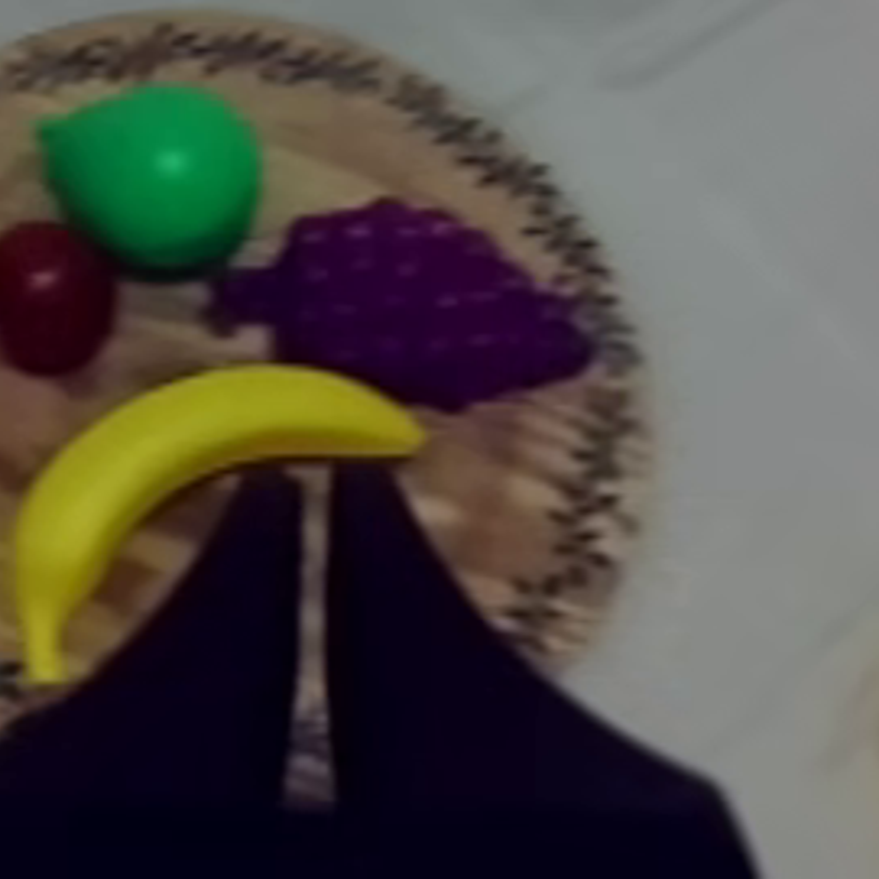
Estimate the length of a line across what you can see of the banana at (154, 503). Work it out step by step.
Real span: about 12.3 cm
Endpoints: (14, 599), (342, 377)
Span in pixels = sqrt((342 - 14)^2 + (599 - 377)^2) = 396 px
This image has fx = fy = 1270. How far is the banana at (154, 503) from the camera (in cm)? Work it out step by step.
Distance = focal length * real span / span in pixels = 1270 * 12.3 / 396 = 39.4 cm
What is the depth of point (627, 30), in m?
0.545
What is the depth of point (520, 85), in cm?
51.6
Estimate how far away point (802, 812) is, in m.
0.386
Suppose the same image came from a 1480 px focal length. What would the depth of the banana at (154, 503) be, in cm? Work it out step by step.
Distance = focal length * real span / span in pixels = 1480 * 12.3 / 396 = 46.0 cm
